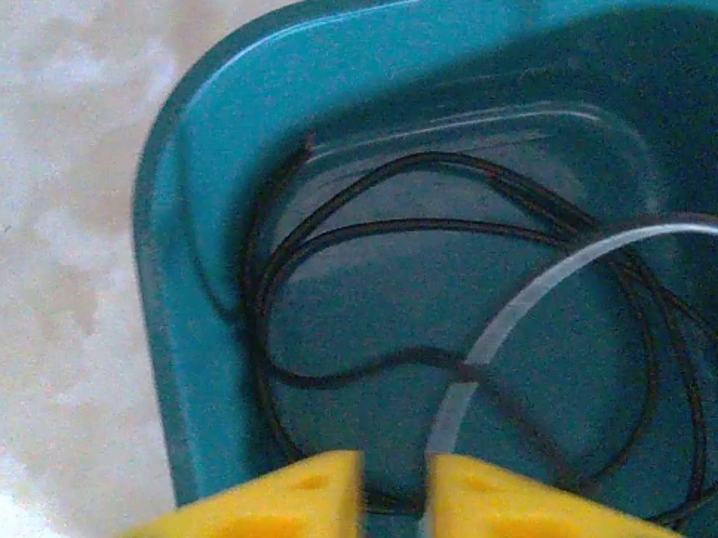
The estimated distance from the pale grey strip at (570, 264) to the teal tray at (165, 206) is 0.12 m.
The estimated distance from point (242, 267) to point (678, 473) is 0.15 m.
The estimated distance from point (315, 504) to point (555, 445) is 0.13 m.
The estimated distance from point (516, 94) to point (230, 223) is 0.09 m.
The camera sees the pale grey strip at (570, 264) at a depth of 0.18 m.
